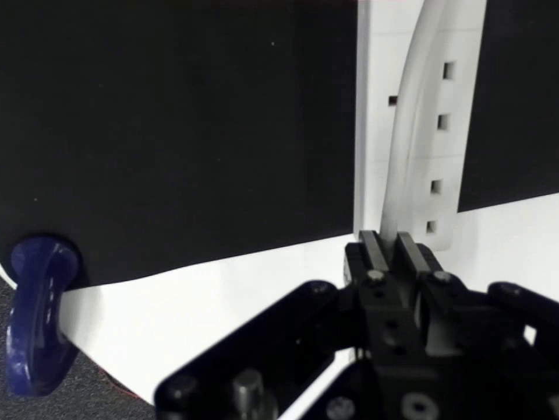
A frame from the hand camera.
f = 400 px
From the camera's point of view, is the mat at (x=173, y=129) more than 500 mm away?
nope
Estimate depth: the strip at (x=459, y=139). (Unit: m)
Close to 0.182 m.
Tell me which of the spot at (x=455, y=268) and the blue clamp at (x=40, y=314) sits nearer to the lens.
The nearer one is the blue clamp at (x=40, y=314).
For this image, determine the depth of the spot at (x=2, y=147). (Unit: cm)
Estimated at 19.1 cm.
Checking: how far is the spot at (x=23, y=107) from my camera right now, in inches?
Depth: 7.3 in.
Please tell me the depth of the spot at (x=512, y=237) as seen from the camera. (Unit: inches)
9.6 in or so.
